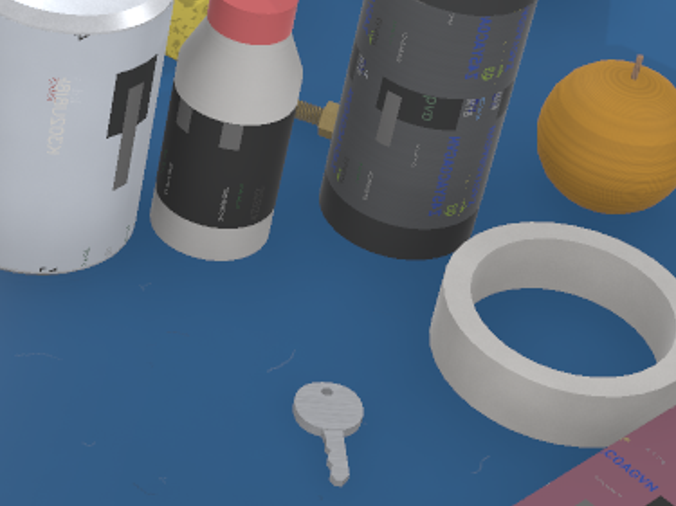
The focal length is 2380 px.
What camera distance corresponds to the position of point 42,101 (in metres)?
0.790

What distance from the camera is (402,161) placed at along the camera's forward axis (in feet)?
2.821

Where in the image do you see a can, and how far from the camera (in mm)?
(47, 89), 787 mm

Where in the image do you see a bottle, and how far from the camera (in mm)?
[229, 119], 827 mm

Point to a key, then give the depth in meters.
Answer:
(330, 422), 0.804 meters

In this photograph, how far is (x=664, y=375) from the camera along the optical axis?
2.703 feet

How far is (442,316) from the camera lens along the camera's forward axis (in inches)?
32.98

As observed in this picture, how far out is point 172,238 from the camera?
2.840 ft

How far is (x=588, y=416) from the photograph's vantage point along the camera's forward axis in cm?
81.4

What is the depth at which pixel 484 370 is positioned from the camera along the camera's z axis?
81.8 centimetres
